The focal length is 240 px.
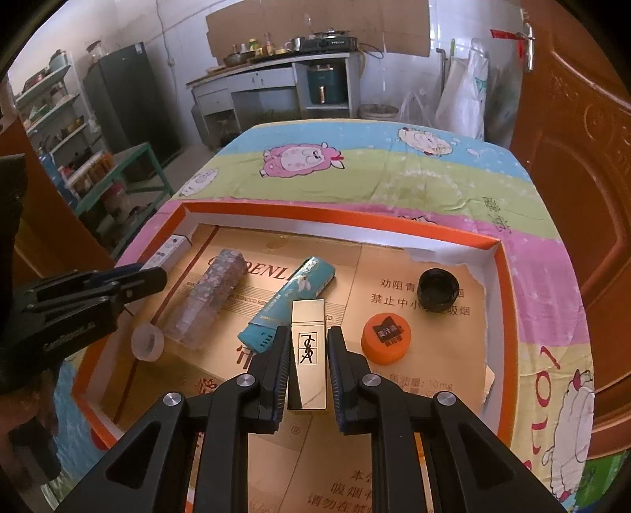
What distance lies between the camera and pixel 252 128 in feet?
1.445

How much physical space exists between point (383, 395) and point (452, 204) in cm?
22.6

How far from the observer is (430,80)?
1169 millimetres

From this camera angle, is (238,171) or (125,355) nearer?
(125,355)

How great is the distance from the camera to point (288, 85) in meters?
1.185

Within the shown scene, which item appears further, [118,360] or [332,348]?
[118,360]

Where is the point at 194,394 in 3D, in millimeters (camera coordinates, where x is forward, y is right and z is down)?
(135, -78, 84)

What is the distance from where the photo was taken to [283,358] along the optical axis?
9.1cm

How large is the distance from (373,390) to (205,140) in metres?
2.334

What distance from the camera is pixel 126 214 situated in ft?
4.598

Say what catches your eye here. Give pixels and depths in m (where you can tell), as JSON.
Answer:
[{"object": "orange cap", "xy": [387, 339], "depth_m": 0.130}, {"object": "translucent lid", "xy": [148, 340], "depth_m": 0.150}, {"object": "black cap", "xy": [439, 289], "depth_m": 0.149}, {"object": "gold YSL case", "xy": [308, 347], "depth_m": 0.107}, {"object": "counter", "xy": [272, 67], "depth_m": 1.100}, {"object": "dark fridge", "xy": [118, 99]}]

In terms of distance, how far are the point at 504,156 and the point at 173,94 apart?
2834mm

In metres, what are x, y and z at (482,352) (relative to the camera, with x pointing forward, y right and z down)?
(0.123, 0.111, 0.053)

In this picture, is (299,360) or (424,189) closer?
(299,360)

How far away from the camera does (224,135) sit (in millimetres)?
1689

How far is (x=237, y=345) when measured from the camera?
15.4 cm

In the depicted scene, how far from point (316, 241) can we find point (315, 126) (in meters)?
0.298

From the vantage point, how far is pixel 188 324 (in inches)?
5.82
